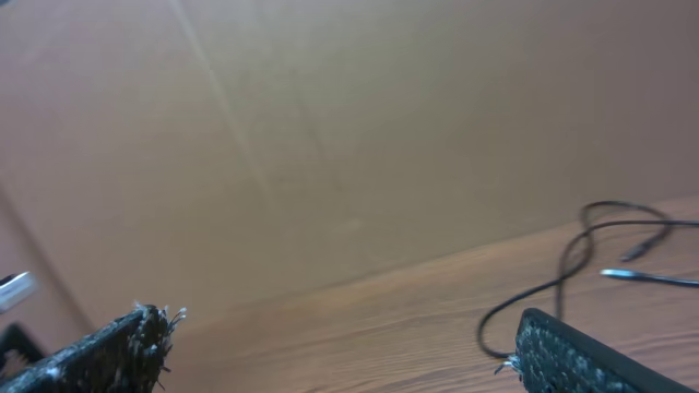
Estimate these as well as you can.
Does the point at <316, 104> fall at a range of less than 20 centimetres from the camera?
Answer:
nope
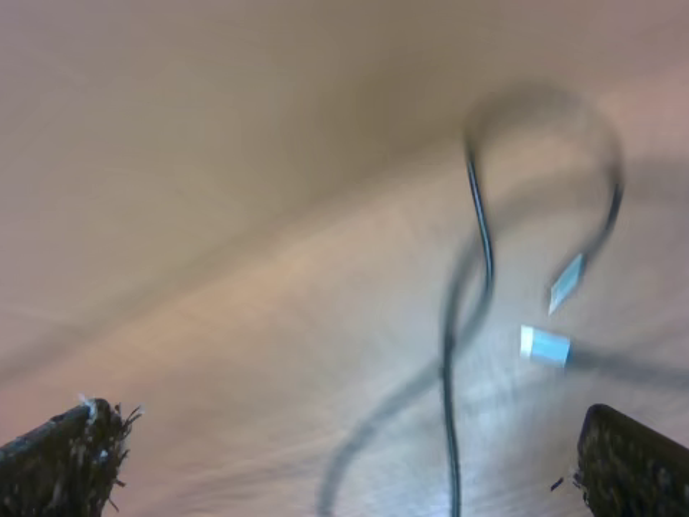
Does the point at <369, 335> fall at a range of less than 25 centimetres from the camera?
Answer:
nope
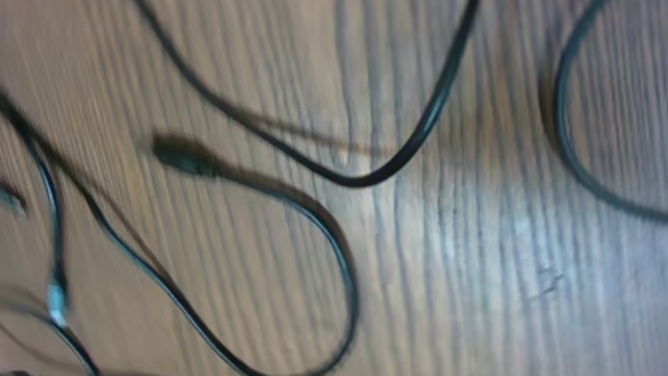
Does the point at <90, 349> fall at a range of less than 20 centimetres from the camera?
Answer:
nope
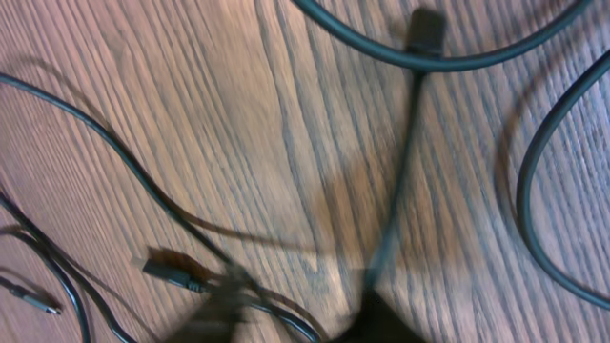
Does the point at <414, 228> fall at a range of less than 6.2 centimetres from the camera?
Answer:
nope
